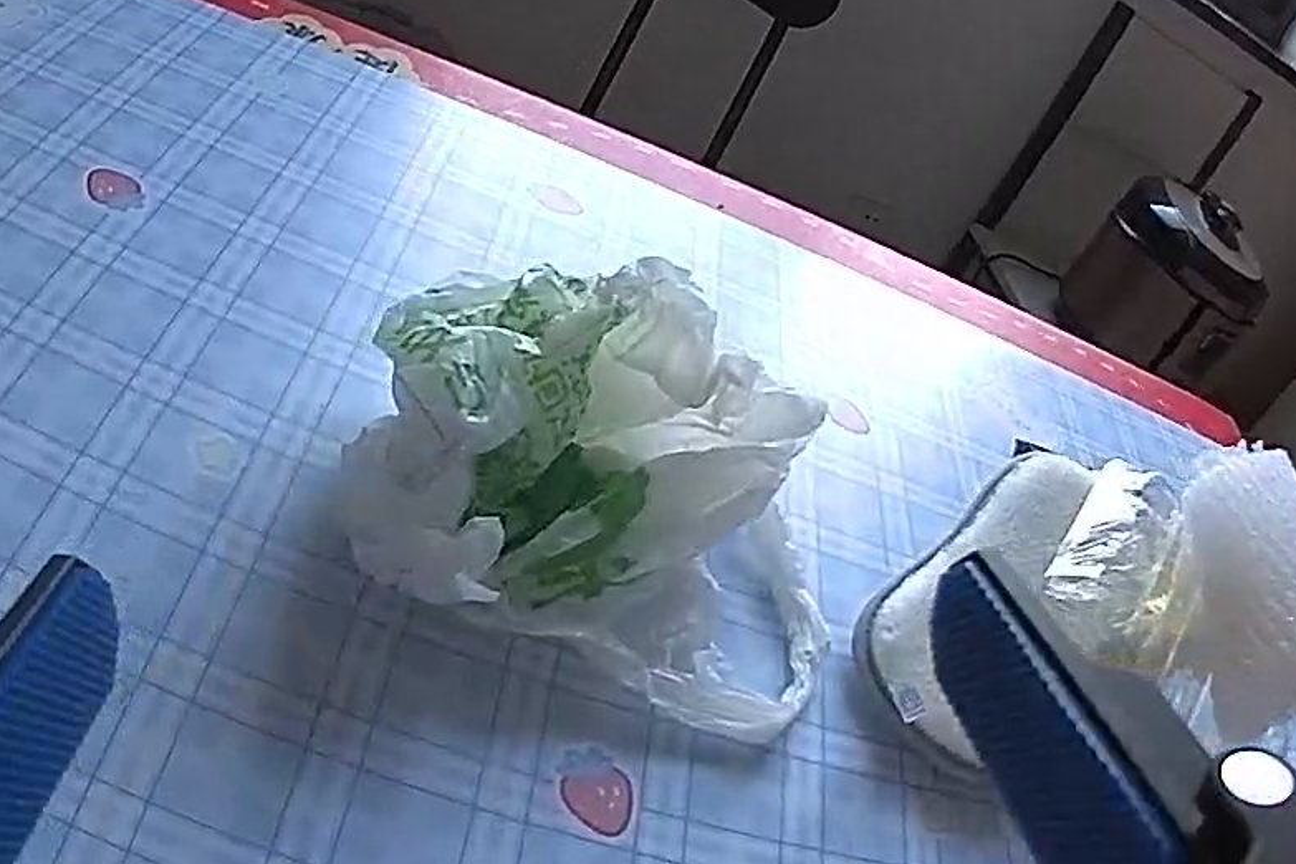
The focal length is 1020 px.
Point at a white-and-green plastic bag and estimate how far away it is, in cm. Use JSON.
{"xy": [558, 474], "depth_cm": 31.3}
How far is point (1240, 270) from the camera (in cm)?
114.4
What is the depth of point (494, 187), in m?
0.524
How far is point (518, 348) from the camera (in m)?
0.311
